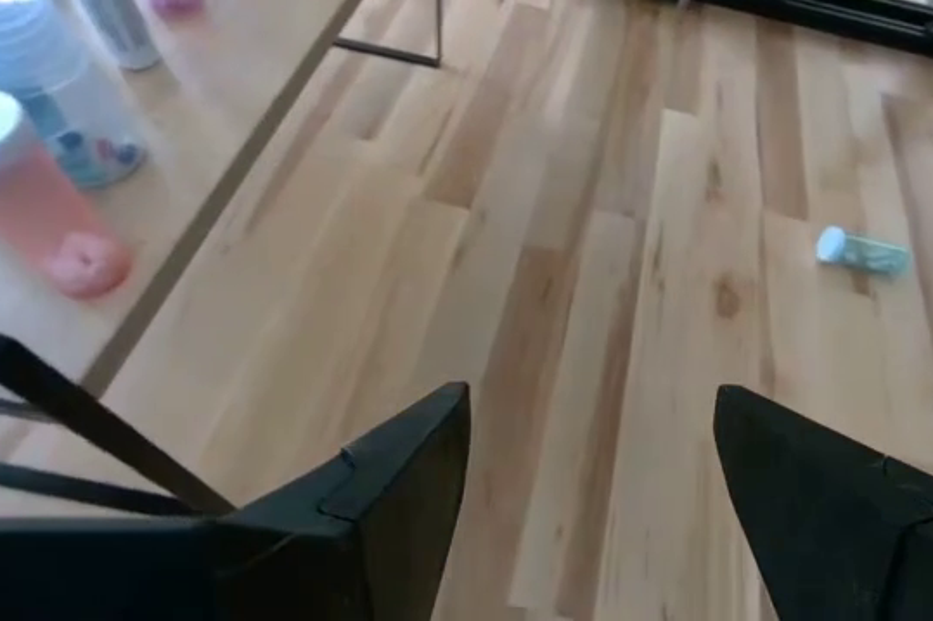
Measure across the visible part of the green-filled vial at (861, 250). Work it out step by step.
Real span: about 7.3 cm
Opposite edges: (817, 242), (909, 260)
Span in pixels = sqrt((909 - 817)^2 + (260 - 242)^2) = 94 px
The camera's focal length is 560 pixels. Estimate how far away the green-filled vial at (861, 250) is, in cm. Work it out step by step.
Depth = focal length * real span / span in pixels = 560 * 7.3 / 94 = 43.5 cm
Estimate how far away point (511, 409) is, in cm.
33.9
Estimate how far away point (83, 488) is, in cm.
28.3
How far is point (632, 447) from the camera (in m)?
0.337
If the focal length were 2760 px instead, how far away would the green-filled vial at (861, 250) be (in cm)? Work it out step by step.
Depth = focal length * real span / span in pixels = 2760 * 7.3 / 94 = 214.3 cm
